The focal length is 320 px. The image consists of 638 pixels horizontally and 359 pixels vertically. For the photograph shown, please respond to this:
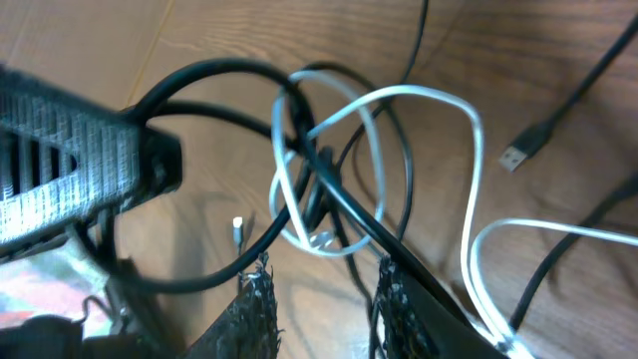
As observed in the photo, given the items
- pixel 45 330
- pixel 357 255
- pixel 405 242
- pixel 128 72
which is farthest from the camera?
pixel 128 72

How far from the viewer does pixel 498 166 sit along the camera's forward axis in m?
0.219

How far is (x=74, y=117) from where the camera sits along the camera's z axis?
0.077m

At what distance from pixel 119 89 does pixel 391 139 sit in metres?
0.754

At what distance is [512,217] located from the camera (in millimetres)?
205

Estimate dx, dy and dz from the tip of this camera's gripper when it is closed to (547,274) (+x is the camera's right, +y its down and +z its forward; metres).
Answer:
(0.135, 0.021, 0.092)

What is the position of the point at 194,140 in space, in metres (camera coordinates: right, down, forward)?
(-0.193, -0.061, 0.514)

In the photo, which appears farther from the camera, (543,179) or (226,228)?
(226,228)

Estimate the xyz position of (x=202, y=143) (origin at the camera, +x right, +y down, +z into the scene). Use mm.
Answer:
(-173, -54, 495)

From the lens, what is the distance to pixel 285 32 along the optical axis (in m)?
0.429

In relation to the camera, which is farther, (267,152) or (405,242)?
(267,152)

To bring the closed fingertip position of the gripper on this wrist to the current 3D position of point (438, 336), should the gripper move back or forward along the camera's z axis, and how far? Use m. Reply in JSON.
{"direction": "back", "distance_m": 0.039}

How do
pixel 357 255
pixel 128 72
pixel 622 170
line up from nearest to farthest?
pixel 622 170
pixel 357 255
pixel 128 72

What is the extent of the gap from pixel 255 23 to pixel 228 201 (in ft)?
0.907

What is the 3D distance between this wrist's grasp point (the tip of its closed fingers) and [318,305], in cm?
20.4

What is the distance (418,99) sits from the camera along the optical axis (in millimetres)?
273

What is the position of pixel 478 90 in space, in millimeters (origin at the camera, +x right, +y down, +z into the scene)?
(122, -66, 242)

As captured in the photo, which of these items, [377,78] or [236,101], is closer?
[377,78]

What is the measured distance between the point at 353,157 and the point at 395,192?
57 millimetres

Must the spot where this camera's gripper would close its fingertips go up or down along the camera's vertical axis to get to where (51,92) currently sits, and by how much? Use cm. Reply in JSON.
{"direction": "up", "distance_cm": 5.6}

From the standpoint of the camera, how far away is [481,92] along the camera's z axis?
23.9 cm

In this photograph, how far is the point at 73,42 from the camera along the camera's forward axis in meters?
0.689

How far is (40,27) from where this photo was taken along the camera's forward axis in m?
0.649

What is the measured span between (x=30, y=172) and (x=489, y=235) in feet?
0.755

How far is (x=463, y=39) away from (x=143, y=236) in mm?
548

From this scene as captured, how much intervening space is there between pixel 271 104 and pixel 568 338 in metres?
0.352

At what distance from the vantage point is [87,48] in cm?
70.9
